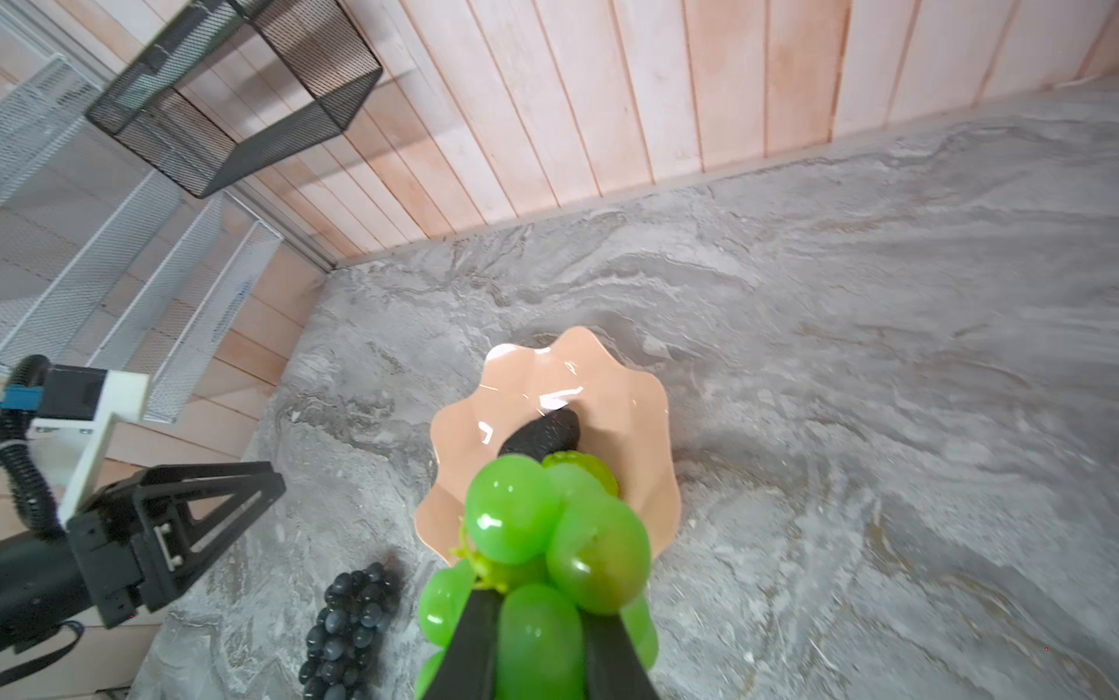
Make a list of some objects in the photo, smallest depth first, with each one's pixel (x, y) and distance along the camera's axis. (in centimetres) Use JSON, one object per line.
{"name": "green fruit", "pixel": [540, 647], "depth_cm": 6.2}
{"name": "green fruit", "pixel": [573, 483], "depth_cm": 8.2}
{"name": "peach scalloped bowl", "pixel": [622, 412], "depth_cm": 36.8}
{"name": "white metal mesh shelf", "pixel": [83, 279], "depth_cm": 55.0}
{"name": "white metal mesh shelf", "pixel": [172, 329], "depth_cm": 63.5}

